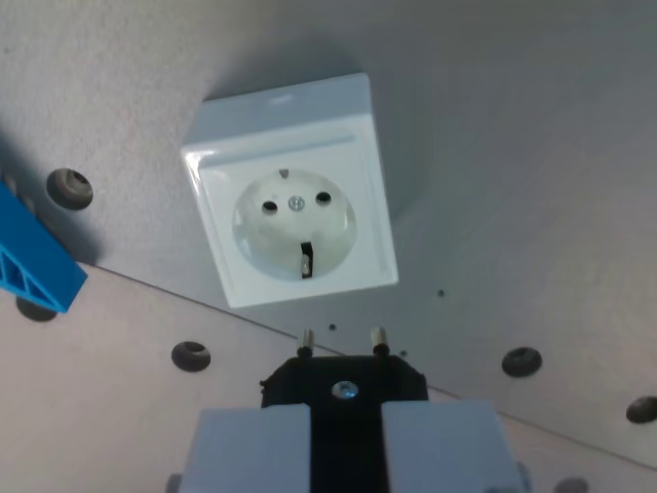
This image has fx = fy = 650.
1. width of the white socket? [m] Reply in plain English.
Around 0.057 metres, I'd say.
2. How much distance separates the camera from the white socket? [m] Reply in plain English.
Somewhere near 0.191 metres.
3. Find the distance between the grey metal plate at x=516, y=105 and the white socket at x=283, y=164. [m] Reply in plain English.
That's roughly 0.094 metres.
